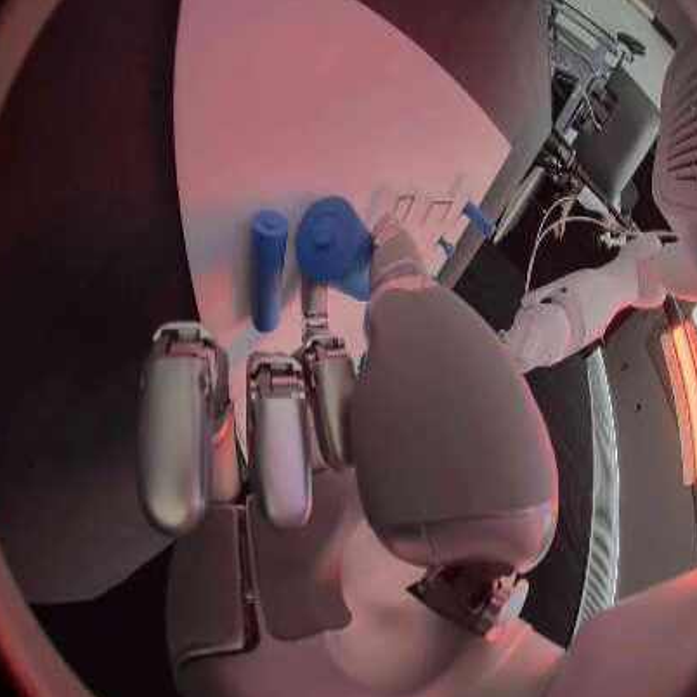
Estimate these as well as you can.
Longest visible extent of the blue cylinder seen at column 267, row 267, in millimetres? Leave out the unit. 47
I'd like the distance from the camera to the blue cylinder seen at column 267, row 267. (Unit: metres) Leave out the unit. 0.087
